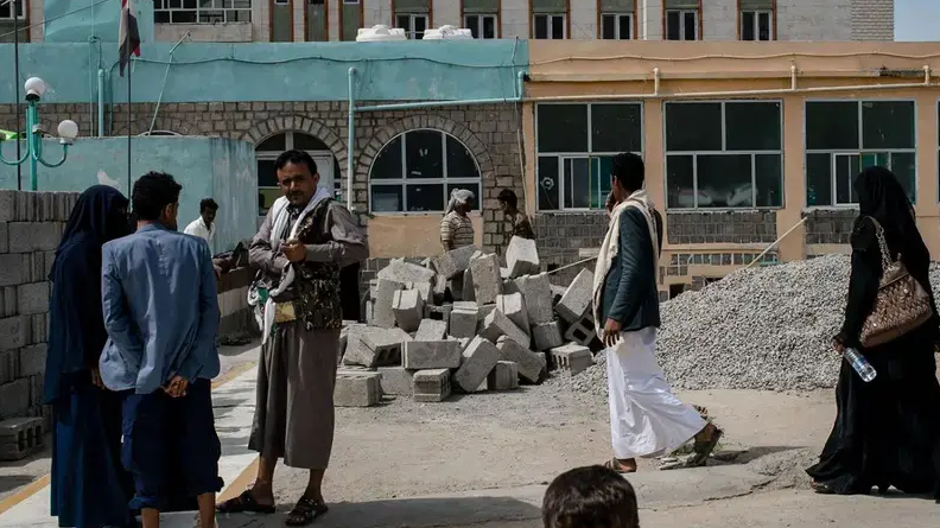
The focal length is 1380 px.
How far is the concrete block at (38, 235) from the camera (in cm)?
935.9
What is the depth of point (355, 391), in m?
11.047
